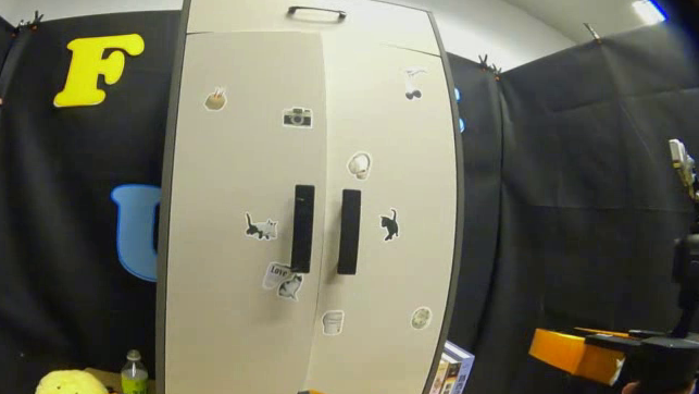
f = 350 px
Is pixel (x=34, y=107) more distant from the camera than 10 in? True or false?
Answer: true
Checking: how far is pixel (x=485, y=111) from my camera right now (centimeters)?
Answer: 120.9 cm
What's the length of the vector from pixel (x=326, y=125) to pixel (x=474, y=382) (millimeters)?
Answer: 1187 mm
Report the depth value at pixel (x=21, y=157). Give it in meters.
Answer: 0.697 m
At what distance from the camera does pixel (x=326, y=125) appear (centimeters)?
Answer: 57.8 cm
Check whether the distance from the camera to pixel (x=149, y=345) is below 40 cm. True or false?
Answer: false
